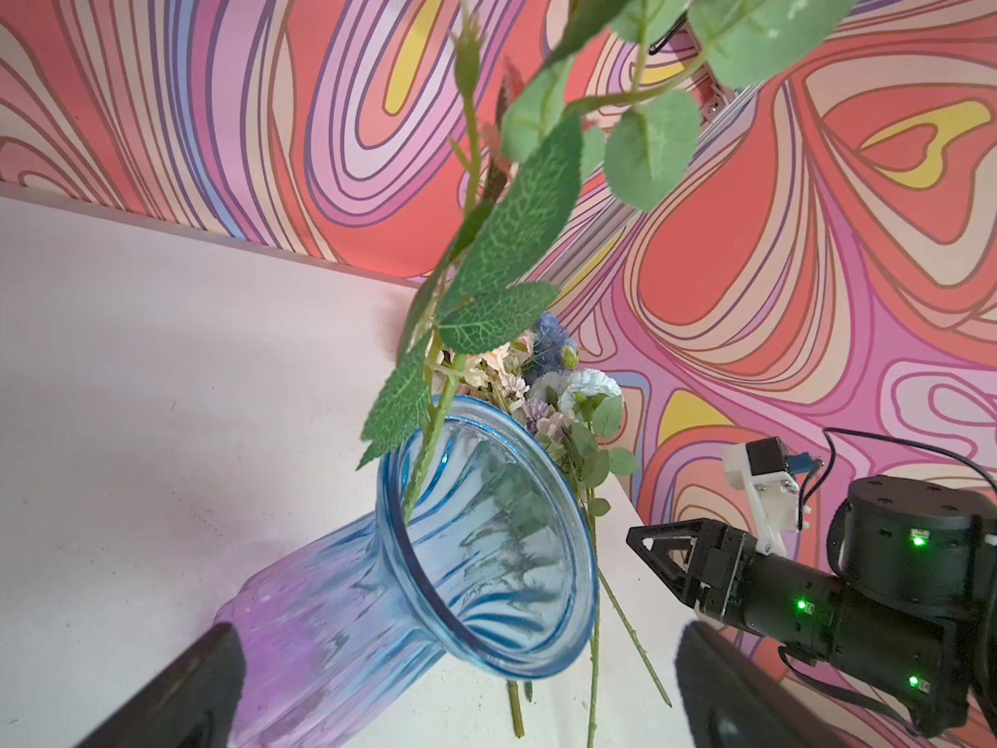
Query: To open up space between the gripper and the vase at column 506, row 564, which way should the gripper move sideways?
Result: left
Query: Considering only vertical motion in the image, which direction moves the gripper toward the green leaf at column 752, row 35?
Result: up
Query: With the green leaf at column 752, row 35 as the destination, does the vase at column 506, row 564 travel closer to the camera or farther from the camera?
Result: closer
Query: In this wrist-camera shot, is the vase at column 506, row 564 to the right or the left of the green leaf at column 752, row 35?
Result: left
